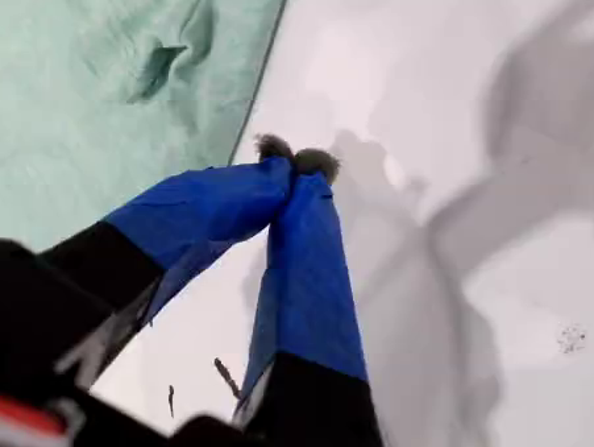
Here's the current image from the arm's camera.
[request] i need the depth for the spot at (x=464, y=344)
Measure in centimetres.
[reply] That's 16.4 cm.
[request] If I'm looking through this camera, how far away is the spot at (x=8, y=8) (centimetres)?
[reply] Looks like 32.9 cm.
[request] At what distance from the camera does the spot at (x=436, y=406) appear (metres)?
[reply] Its depth is about 0.167 m.
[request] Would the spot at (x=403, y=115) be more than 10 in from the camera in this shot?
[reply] no
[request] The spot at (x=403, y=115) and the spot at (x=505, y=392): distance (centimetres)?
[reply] 7.7 cm
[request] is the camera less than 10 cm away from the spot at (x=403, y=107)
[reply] no
